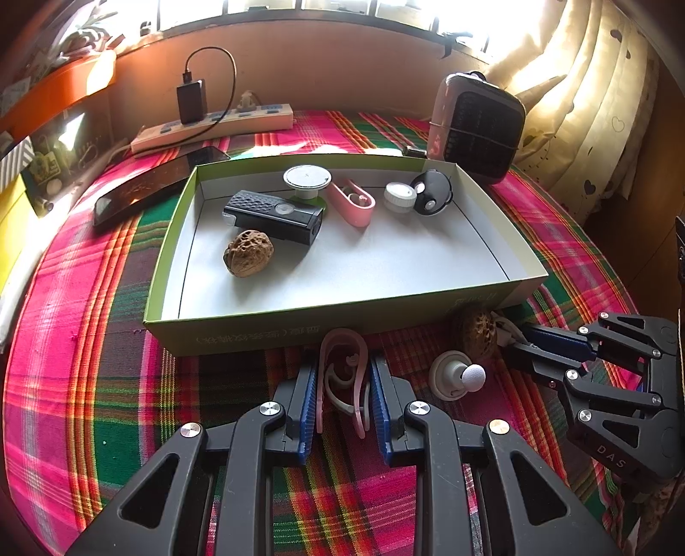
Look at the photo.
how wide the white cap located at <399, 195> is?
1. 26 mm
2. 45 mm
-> 1.
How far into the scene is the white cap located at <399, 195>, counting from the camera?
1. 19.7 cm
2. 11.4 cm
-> 1.
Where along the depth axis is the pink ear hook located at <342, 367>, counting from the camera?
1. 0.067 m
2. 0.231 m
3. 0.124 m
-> 3.
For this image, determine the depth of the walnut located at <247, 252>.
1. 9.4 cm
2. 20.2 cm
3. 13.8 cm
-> 3.
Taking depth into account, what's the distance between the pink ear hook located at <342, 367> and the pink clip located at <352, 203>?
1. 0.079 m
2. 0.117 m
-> 2.
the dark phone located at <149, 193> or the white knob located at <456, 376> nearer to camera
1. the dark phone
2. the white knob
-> 2.
